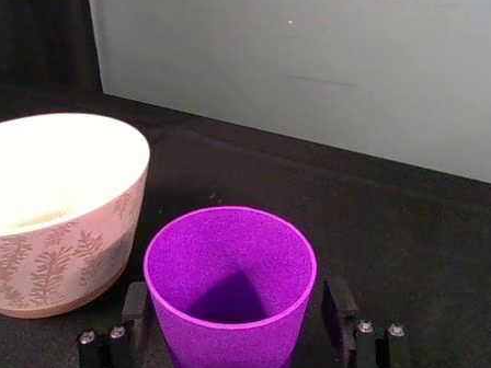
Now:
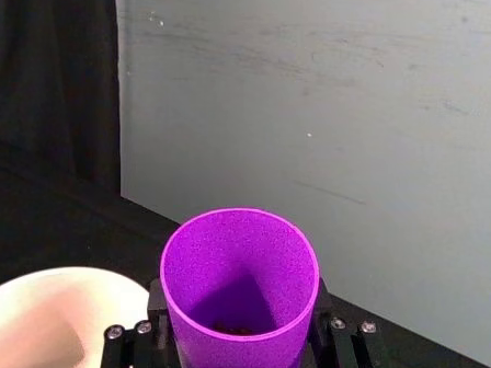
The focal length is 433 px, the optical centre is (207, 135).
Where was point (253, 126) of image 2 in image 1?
[232, 23]
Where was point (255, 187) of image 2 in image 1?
[242, 89]
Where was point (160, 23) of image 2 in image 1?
out of view
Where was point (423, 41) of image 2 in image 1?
out of view
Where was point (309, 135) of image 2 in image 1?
[290, 22]
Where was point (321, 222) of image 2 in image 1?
[311, 114]
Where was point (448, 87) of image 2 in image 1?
out of view
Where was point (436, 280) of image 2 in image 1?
[430, 153]
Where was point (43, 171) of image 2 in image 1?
[16, 82]
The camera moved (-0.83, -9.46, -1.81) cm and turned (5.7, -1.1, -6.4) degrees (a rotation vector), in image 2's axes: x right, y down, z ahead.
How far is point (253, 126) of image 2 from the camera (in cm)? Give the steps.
Match in image 1: (232, 23)
Lens distortion: small
With the camera's turn undone = (232, 23) rotated by (-5.7, 1.1, 6.4) degrees = (249, 72)
Disparity in y = 72 − 126 = -54 px
Pixels from centre = 72 − 135 = -63 px
Depth = (focal length × move down − pixels from centre × move ahead) ÷ disparity = (433 × (-9.46) − (-63) × (-1.81)) ÷ (-54) = (-4096.18 − 114.03) ÷ (-54) = -4210.21 ÷ (-54) = 78.0 cm
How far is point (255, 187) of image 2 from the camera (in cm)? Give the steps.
Match in image 1: (242, 89)
Lens distortion: small
With the camera's turn undone = (242, 89) rotated by (-5.7, 1.1, 6.4) degrees = (253, 137)
Disparity in y = 137 − 187 = -50 px
Pixels from centre = 137 − 135 = 2 px
Depth = (focal length × move down − pixels from centre × move ahead) ÷ disparity = (433 × (-9.46) − 2 × (-1.81)) ÷ (-50) = (-4096.18 − (-3.62)) ÷ (-50) = -4092.56 ÷ (-50) = 81.9 cm
